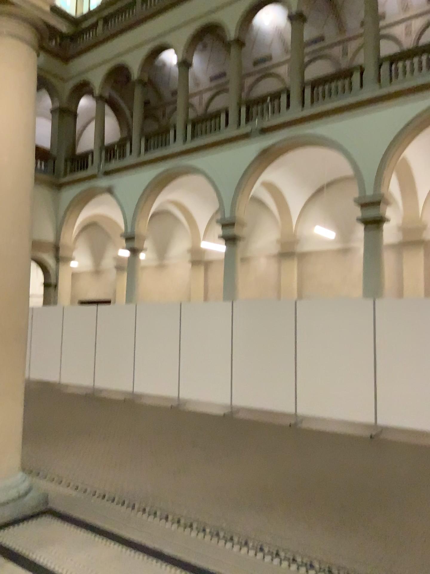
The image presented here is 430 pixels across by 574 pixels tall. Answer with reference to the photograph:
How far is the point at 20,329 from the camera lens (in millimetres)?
3963

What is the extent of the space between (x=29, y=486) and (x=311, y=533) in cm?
222

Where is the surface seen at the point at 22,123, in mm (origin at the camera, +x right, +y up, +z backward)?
(-1634, 1367, -4051)

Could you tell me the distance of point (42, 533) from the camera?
3.47 m

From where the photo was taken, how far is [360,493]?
13.4 ft

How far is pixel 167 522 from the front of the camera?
373cm

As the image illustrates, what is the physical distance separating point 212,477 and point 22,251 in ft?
8.65

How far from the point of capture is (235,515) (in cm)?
382

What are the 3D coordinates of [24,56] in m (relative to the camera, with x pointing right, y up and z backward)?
(-1.65, 1.98, -4.14)

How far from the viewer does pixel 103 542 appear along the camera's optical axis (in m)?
3.47

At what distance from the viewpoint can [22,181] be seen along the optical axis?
13.3ft

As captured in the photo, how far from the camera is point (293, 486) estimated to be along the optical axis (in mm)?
4242

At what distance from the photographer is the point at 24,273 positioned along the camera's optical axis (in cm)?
401

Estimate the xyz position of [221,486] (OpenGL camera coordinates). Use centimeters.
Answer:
(5, -179, -427)
